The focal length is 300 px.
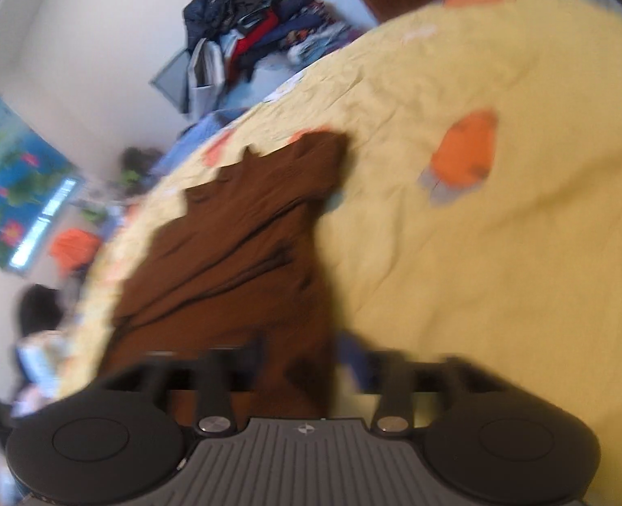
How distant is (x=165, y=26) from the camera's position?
169.1 centimetres

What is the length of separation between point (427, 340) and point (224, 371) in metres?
0.09

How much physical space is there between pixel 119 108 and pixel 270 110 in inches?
102.47

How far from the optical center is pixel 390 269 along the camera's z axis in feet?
0.52

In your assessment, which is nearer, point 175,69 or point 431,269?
point 431,269

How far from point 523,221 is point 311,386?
0.427 ft

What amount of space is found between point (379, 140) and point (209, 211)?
0.761ft

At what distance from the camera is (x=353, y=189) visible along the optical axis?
0.718 feet

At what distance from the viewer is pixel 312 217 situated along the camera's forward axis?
9.13 inches

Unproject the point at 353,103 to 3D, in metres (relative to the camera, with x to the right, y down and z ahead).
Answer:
(0.047, -0.166, 0.307)

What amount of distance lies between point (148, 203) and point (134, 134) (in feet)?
7.50

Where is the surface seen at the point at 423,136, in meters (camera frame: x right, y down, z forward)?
(0.082, -0.085, 0.200)

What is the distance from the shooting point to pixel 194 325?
23.1 centimetres

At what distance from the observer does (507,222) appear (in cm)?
12.7

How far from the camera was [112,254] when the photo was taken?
701 mm

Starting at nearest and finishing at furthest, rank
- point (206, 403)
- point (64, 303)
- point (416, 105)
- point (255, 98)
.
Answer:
point (206, 403)
point (416, 105)
point (64, 303)
point (255, 98)

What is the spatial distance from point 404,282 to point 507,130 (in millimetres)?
121

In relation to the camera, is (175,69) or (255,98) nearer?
(255,98)

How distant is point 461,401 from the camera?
60mm

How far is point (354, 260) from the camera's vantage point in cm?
17.9

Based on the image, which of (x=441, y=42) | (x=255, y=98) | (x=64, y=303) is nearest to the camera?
(x=441, y=42)

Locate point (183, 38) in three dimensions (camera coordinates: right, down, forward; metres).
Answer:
(-0.990, -1.697, 1.800)

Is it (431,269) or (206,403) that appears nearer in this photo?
(206,403)
